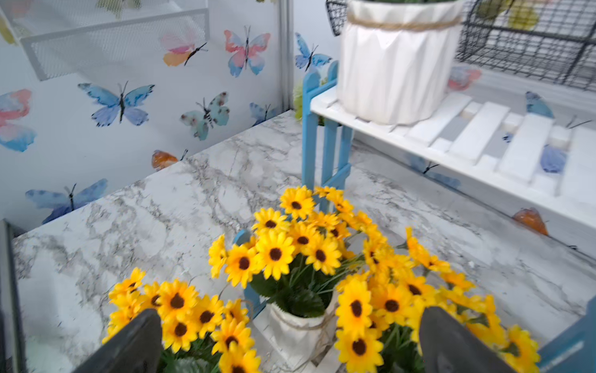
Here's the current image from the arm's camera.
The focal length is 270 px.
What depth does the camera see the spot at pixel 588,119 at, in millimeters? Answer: 426 mm.
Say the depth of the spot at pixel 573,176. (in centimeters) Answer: The spot at pixel 573,176 sits about 17.7 cm away.
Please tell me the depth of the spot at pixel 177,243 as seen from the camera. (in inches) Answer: The depth is 18.8 in.
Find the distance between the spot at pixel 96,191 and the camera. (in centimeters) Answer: The spot at pixel 96,191 sits about 61.1 cm away.
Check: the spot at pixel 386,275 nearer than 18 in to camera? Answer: yes
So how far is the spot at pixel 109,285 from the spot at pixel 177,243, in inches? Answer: That's roughly 4.4 in.
